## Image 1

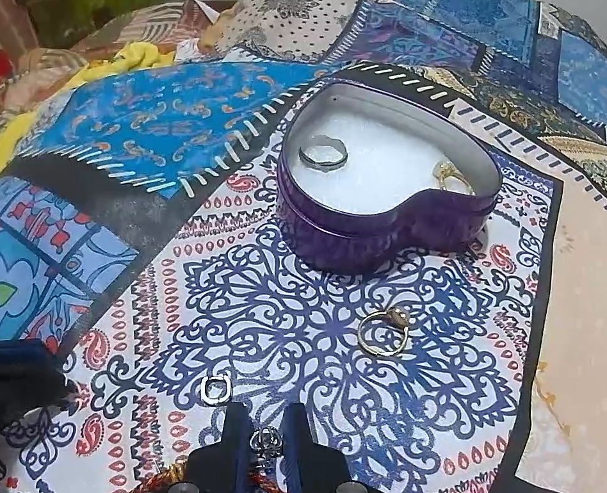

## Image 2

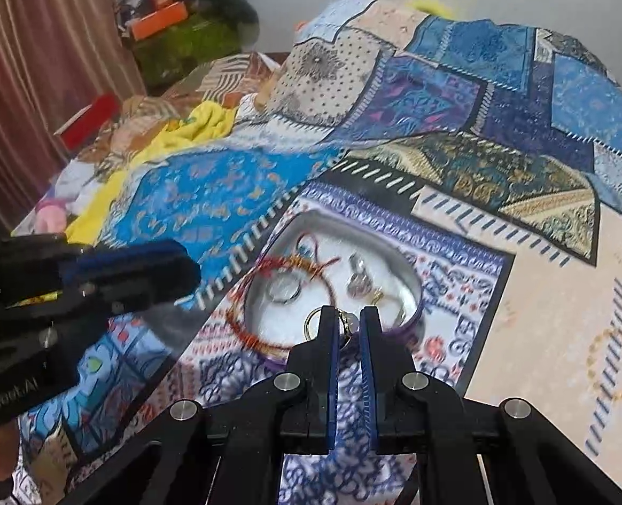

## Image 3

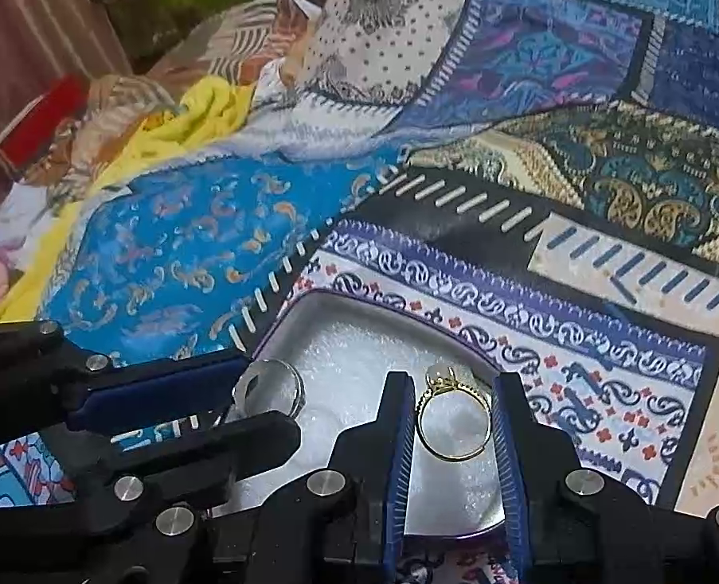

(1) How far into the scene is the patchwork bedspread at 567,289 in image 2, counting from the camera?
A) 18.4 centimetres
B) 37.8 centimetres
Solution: A) 18.4 centimetres
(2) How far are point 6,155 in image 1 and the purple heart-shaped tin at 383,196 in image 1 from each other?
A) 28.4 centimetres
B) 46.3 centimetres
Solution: B) 46.3 centimetres
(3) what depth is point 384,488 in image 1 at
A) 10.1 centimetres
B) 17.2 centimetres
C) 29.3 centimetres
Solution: A) 10.1 centimetres
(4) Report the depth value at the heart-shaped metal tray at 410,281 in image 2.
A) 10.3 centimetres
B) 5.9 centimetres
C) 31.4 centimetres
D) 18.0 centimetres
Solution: D) 18.0 centimetres
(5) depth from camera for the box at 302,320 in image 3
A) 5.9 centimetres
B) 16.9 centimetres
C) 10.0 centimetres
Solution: B) 16.9 centimetres
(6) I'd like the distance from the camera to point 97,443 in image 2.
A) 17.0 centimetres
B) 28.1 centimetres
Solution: A) 17.0 centimetres
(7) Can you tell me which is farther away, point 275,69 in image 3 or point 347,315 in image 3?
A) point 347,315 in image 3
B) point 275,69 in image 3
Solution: B) point 275,69 in image 3
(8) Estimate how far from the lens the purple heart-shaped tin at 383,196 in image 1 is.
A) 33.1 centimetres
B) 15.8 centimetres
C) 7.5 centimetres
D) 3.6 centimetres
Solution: B) 15.8 centimetres
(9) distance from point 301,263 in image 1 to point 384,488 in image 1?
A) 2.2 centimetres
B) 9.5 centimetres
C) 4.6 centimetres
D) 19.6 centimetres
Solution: B) 9.5 centimetres
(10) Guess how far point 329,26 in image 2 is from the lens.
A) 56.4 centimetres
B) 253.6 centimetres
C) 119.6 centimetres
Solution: A) 56.4 centimetres
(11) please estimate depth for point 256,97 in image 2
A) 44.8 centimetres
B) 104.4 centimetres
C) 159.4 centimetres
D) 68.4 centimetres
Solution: D) 68.4 centimetres
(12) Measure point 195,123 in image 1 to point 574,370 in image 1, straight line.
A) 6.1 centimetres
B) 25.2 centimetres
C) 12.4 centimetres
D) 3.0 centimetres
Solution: B) 25.2 centimetres
